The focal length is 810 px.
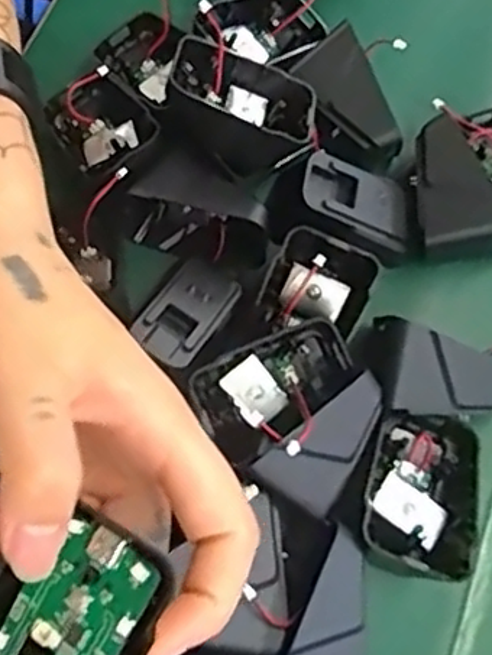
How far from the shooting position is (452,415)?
371 mm

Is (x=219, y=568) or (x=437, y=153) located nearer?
(x=219, y=568)

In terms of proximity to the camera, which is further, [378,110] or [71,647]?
[378,110]

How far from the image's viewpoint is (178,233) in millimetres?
401

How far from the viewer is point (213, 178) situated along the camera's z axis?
1.225 feet

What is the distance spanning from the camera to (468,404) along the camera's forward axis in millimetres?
364

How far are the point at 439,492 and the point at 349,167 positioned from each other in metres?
0.151

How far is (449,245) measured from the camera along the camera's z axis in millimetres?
394

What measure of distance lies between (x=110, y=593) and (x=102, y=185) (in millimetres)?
205

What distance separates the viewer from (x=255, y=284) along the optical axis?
1.294ft

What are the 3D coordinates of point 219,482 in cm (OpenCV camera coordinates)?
(-0.8, 4.3, 24.0)

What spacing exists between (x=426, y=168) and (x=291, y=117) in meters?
0.067

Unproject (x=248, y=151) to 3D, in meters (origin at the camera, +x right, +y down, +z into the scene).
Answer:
(0.001, -0.081, 0.367)

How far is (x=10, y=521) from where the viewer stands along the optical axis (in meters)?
0.209

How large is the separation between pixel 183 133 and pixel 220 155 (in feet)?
0.069

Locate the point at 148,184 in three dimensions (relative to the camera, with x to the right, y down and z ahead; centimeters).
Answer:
(-4.5, -6.7, 36.8)

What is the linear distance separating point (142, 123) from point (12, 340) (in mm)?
197

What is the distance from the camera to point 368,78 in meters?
0.391

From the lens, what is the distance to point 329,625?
329mm

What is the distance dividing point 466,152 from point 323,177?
0.066 metres
